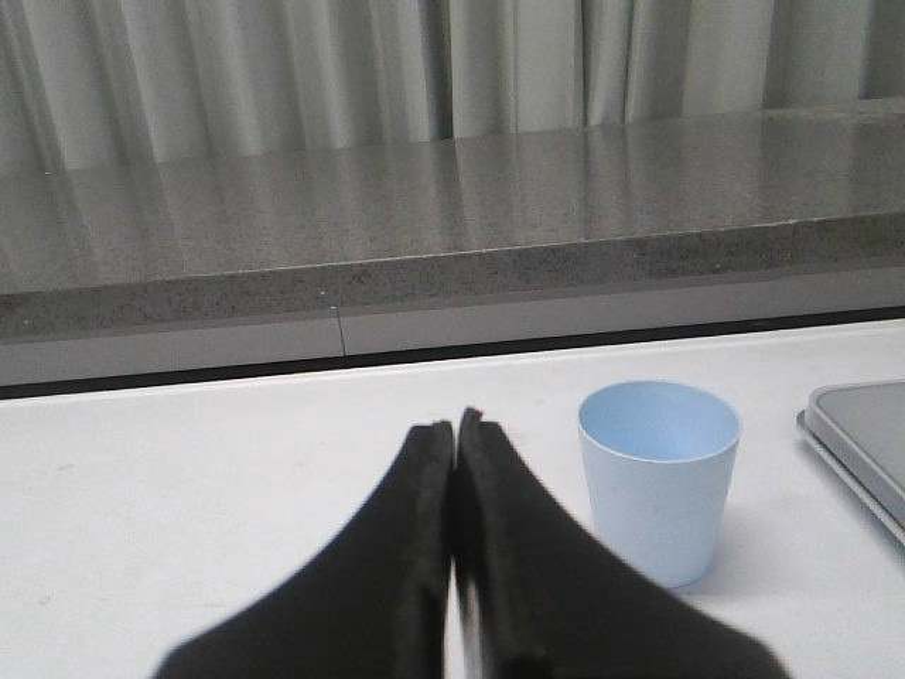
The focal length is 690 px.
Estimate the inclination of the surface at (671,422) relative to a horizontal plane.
82 degrees
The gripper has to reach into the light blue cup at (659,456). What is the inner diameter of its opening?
71 millimetres
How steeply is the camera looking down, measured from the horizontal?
25 degrees
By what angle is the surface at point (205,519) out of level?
0 degrees
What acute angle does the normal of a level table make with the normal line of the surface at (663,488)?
84 degrees
